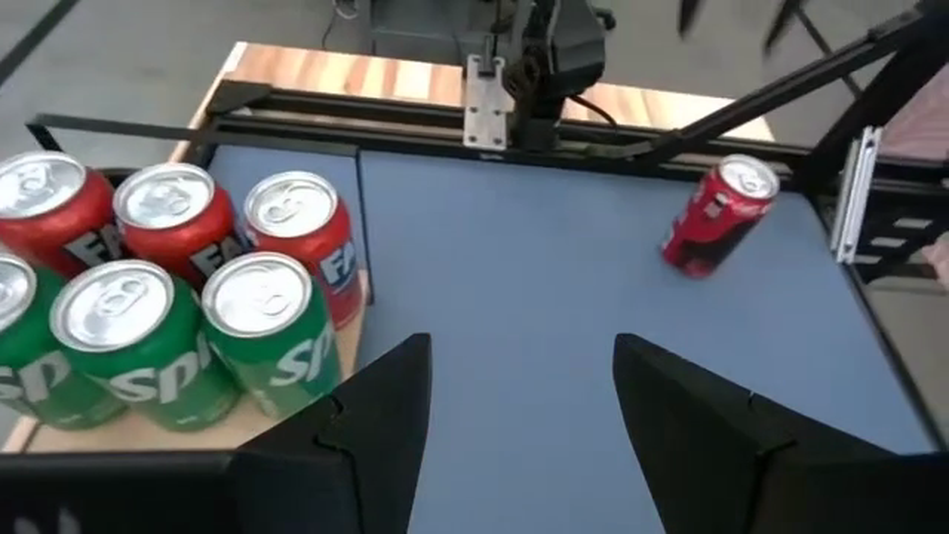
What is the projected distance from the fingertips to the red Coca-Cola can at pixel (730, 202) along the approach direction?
Around 33.3 cm
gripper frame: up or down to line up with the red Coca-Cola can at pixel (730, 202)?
Down
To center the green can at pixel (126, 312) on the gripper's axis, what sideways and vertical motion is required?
18.7 cm to the left, 4.5 cm down
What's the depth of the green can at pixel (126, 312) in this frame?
Around 23.8 cm
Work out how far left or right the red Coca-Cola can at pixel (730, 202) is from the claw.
21.7 cm to the right
